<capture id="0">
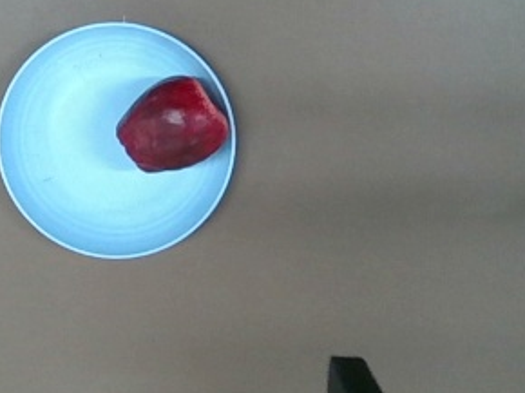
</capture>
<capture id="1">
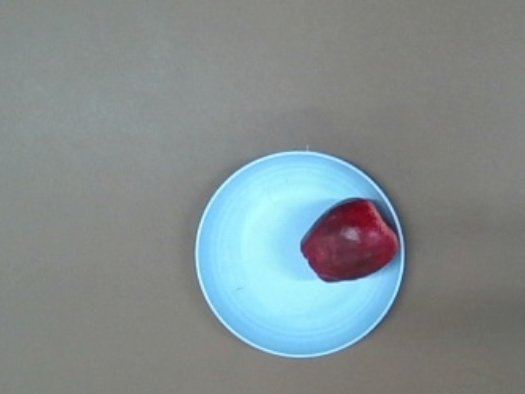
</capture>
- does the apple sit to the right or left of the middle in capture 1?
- Right
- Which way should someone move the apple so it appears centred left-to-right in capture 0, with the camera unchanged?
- Right
